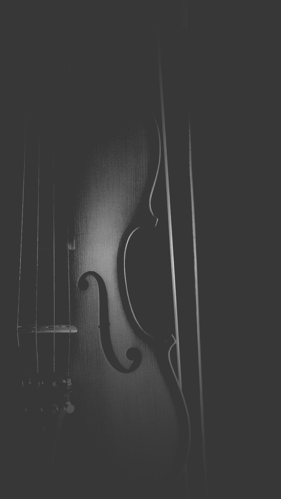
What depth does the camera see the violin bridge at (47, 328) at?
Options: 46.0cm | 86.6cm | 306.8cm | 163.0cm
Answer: 46.0cm
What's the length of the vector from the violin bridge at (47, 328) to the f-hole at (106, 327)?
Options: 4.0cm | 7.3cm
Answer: 4.0cm
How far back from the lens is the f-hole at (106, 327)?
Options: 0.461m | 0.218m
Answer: 0.461m
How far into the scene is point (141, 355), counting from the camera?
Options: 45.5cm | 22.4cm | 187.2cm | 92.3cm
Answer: 45.5cm
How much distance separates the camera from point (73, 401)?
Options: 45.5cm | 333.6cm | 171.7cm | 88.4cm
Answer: 45.5cm
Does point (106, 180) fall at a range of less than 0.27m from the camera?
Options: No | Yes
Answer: No
